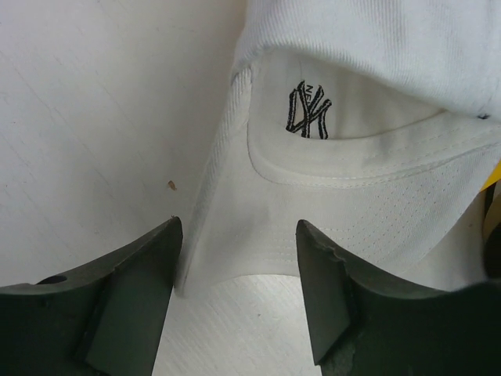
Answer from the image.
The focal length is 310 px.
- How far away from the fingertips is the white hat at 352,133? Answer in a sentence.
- The gap between the jaw tips and the white hat at 352,133 is about 9.3 centimetres.
